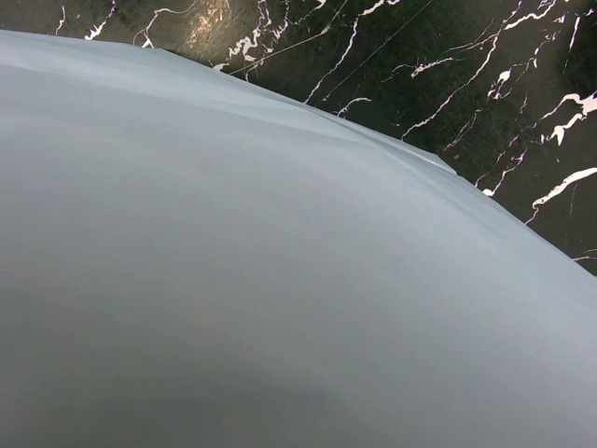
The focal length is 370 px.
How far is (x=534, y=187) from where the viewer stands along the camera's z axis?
266 mm

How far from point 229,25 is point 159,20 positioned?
0.048 meters

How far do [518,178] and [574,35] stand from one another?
9.3 cm

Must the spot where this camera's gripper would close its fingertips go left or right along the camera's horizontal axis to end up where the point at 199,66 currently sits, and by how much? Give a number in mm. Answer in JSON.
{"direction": "left", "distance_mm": 69}

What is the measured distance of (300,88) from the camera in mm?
254

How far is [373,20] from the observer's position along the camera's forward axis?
233 millimetres

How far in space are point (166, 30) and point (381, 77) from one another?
5.91 inches

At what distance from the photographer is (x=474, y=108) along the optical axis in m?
0.249

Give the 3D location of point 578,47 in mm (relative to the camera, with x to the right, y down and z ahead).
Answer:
(175, -115, 229)

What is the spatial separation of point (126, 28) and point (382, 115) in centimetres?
18.7

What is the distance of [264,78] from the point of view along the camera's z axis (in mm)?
253

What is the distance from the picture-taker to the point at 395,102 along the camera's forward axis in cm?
25.2

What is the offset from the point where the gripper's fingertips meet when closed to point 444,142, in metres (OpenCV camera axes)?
(0.103, -0.080, 0.110)

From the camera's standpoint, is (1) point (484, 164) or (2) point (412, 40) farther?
(1) point (484, 164)

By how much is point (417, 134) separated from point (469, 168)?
0.153 ft

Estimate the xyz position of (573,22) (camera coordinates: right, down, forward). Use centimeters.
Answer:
(16.8, -12.7, 22.4)

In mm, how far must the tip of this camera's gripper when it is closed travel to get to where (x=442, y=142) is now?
171

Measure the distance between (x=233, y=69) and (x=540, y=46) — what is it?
0.201 meters

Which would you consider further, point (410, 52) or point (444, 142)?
point (444, 142)

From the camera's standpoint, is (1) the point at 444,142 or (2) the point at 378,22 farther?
(1) the point at 444,142

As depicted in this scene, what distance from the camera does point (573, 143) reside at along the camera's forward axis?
0.252 m

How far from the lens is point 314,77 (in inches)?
9.85

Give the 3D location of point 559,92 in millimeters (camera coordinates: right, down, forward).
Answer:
(171, -90, 240)

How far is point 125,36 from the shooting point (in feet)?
0.820
